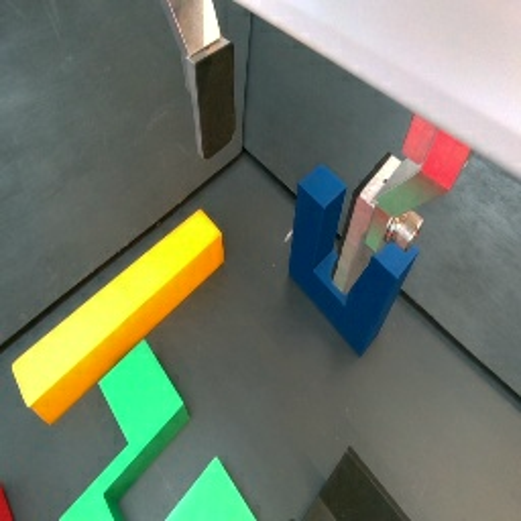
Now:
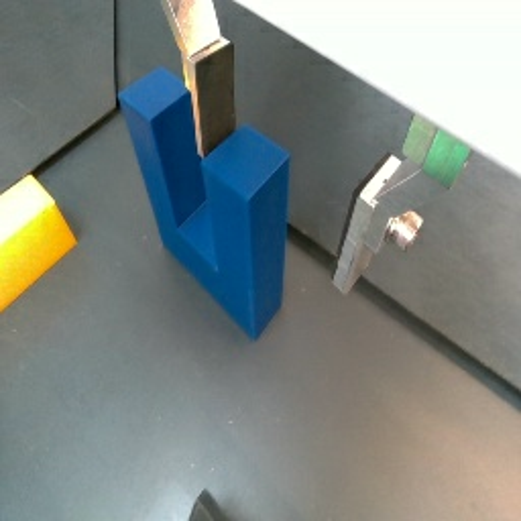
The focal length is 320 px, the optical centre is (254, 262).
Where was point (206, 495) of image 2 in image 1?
[351, 449]
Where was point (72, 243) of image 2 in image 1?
[221, 261]
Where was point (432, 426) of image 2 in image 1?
[485, 437]
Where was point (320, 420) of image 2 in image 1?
[407, 418]
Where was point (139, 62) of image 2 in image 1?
[265, 122]
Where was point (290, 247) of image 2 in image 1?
hidden
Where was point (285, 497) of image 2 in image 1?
[385, 463]
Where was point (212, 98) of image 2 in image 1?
hidden
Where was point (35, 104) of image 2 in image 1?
[191, 149]
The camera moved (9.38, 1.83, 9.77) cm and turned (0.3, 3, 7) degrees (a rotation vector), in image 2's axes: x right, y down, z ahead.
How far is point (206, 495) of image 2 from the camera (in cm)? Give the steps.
Match in image 1: (351, 449)
Lens distortion: small, but non-square pixels can throw off triangulation
Depth by eye ≈ 14.3 cm
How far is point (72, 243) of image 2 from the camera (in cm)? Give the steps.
Match in image 1: (221, 261)
Lens distortion: small
With the camera's turn undone = (221, 261) rotated by (-0.3, -3, -7) degrees = (204, 268)
Shift in x = 204 - 72 = 132 px
Pixels from centre = 204 - 254 = -50 px
Depth = (focal length · move right - pixels from centre · move ahead) / shift = (320 · 9.38 - (-50) · 9.77) / 132 = (3001.6 - (-488.5)) / 132 = 3490.1 / 132 = 26.4 cm
